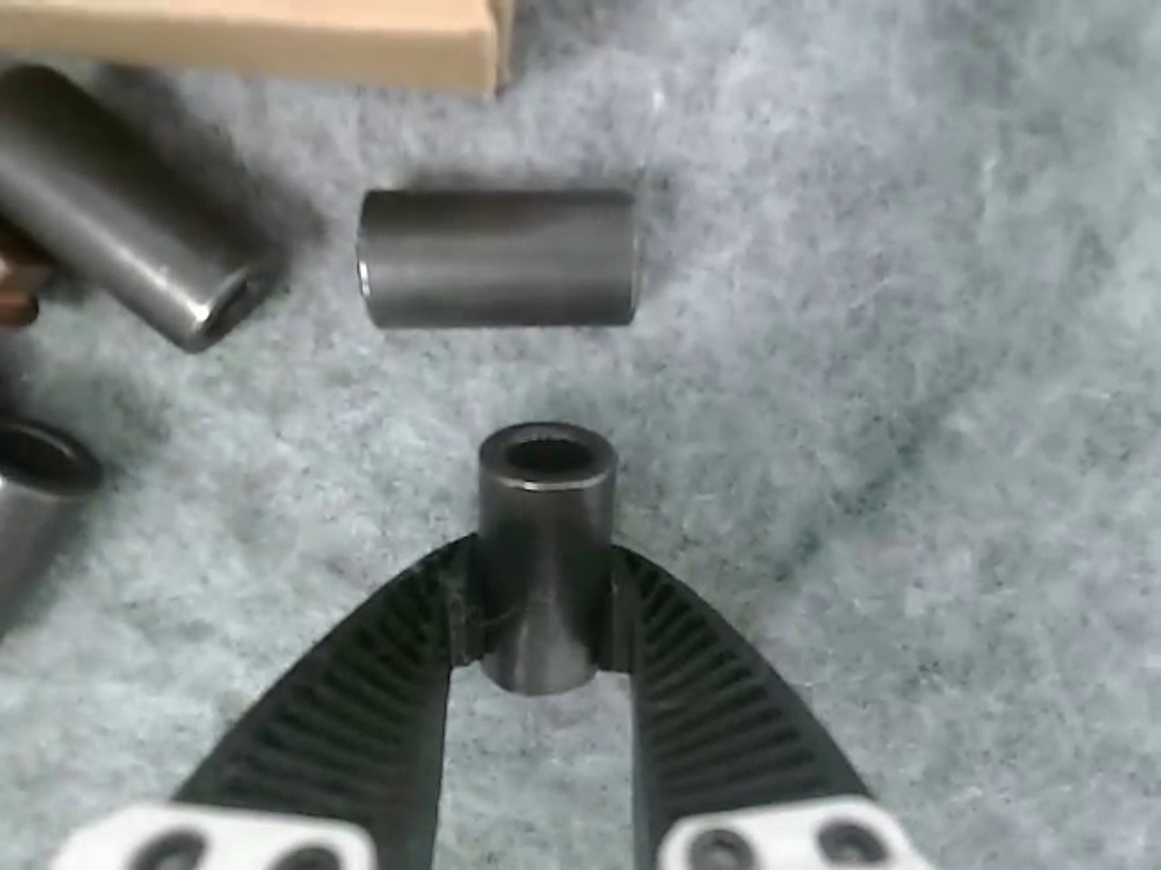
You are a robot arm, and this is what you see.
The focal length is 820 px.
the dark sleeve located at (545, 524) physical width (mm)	17
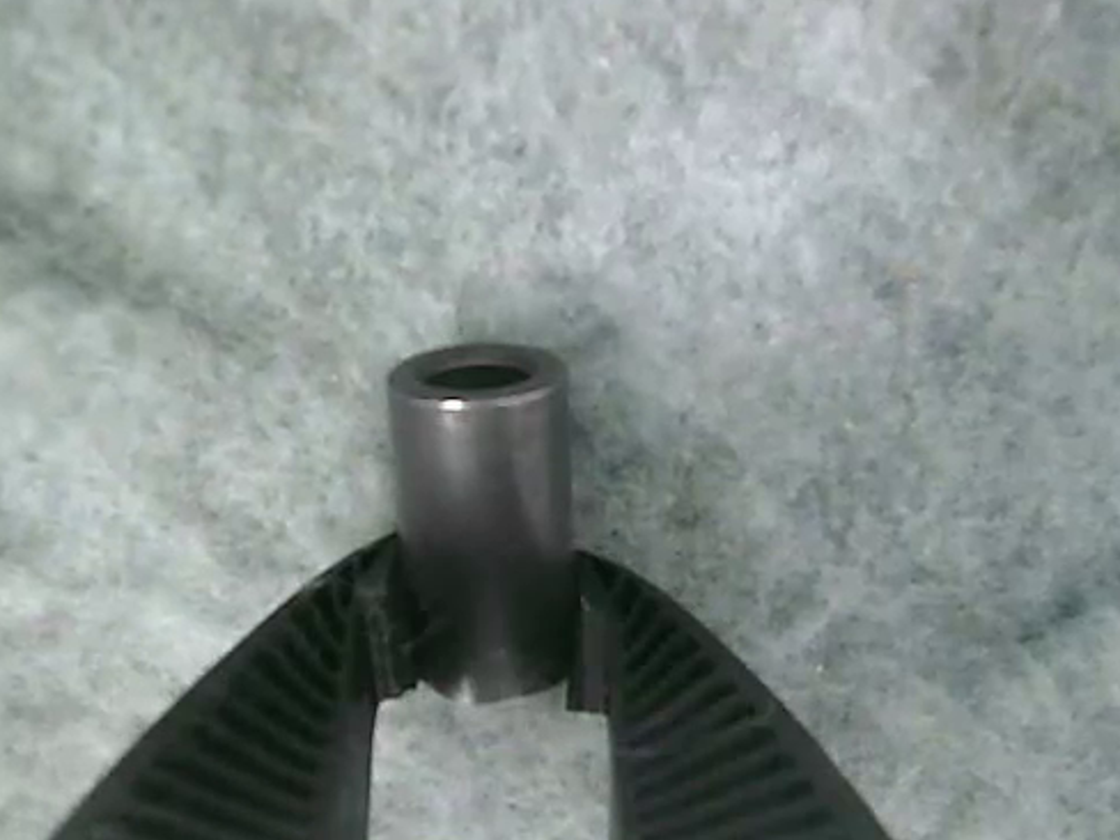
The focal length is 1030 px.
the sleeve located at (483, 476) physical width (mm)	18
